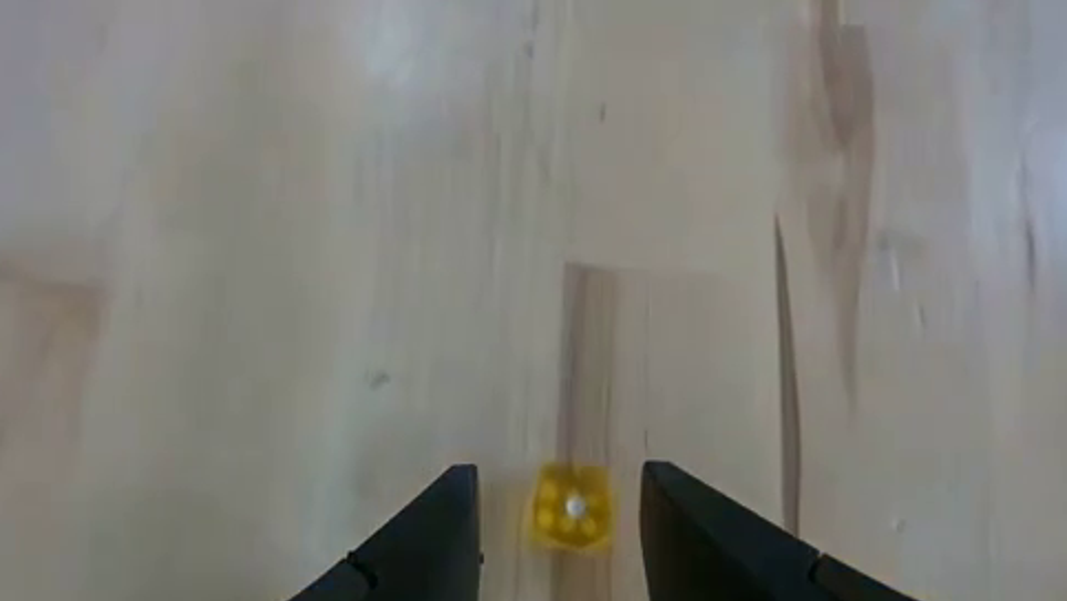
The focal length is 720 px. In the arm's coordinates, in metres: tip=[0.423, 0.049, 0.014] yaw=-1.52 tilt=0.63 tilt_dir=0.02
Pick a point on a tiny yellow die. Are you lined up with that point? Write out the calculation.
Tiny yellow die: at (571, 509)
Spot straight below the gripper: (565, 520)
Offset right in the picture ≈ 0.001 m
Offset up in the picture ≈ 0.002 m
Picture right, in the arm's axes = (cos(yaw), sin(yaw)) = (cos(-1.52), sin(-1.52)) = (0.051, -0.999)
Picture up, in the arm's axes = (-sin(yaw), cos(yaw)) = (0.999, 0.051)
Move = offset right × picture right + offset up × picture up = 0.001 × (0.051, -0.999) + 0.002 × (0.999, 0.051) = (0.002, -0.001) m
Target = tip + move = (0.423, 0.049) + (0.002, -0.001) = (0.425, 0.048) m
Distance to move = √(0.002² + (-0.001)²) = 0.002 m
Lined up (within 0.02 m)? 0.002 < 0.02, so yes
